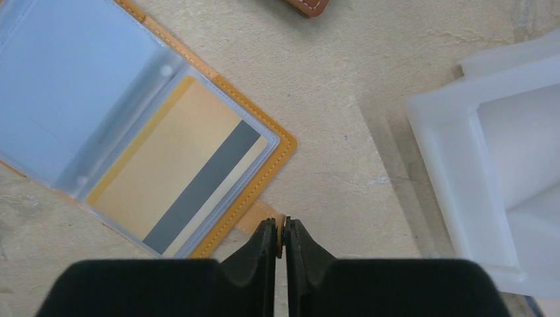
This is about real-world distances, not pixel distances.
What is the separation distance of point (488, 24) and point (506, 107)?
0.170ft

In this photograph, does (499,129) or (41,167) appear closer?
(41,167)

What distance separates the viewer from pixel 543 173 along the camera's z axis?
19.3 cm

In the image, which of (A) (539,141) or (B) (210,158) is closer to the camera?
(B) (210,158)

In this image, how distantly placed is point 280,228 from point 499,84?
0.127m

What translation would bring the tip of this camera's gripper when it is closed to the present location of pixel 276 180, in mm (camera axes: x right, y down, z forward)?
(-3, -15, 21)

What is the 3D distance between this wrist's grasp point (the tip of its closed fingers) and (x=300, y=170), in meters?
0.033

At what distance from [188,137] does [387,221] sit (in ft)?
0.437

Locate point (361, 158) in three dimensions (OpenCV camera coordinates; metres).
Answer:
(0.047, -0.002, 0.175)

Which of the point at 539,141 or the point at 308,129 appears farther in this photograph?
the point at 539,141

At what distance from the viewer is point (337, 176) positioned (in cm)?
17.5

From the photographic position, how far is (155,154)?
0.502 ft

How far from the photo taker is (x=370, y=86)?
16.7 centimetres

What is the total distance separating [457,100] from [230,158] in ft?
0.366

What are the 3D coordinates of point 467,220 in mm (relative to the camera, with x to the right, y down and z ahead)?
(95, 30, 147)

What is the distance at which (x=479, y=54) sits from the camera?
166 mm

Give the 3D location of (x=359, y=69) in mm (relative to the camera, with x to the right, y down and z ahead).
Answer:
(43, -53, 165)

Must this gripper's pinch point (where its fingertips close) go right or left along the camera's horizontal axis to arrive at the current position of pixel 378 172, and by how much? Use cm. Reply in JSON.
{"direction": "right", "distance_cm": 6.0}

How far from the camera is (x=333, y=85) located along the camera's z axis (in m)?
0.164

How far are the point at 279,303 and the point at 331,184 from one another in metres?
0.085

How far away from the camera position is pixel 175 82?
14.7cm

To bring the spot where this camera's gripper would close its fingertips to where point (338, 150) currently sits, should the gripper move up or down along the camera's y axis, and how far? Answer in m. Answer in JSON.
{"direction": "up", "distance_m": 0.033}

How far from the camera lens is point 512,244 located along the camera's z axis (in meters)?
0.146

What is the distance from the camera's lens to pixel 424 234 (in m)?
0.192

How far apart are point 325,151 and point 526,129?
0.134m
